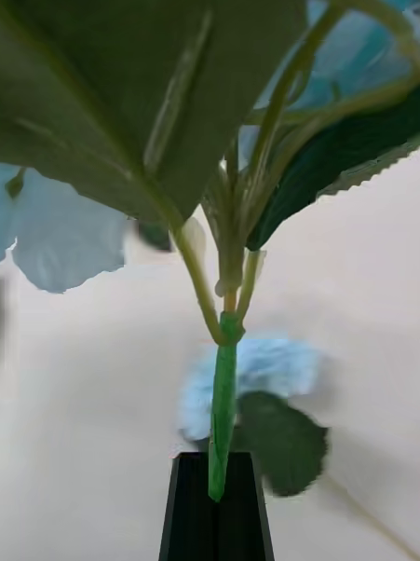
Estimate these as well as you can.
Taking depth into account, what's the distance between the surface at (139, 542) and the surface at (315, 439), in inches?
roughly 12.2 in

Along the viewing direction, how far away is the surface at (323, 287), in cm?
roughly 38.7 cm

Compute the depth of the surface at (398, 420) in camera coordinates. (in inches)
roughly 13.3 in

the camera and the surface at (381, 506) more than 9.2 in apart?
yep

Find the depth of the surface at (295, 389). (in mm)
roughly 351 mm

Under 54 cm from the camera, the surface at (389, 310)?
yep

